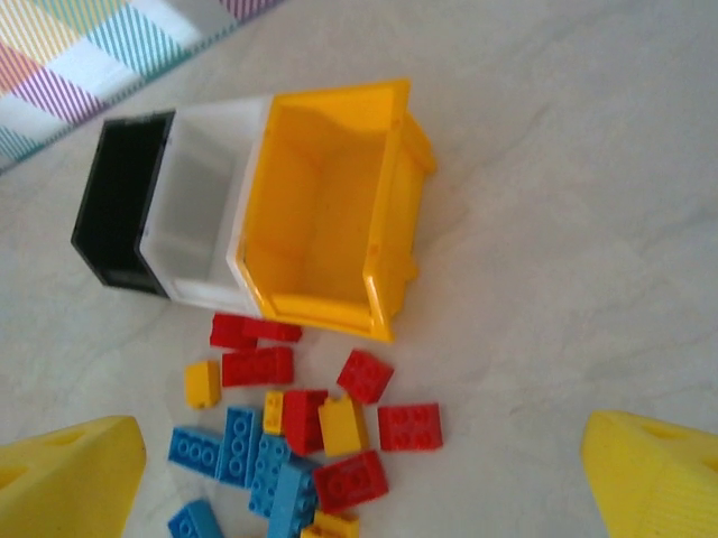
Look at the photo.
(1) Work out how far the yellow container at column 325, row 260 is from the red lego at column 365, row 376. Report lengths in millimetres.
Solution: 112 mm
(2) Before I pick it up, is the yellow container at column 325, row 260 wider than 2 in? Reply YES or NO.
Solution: YES
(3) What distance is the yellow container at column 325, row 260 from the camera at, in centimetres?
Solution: 39.0 cm
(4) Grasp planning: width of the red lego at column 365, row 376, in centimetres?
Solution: 3.5 cm
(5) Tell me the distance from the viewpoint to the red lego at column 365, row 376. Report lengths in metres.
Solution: 0.330 m
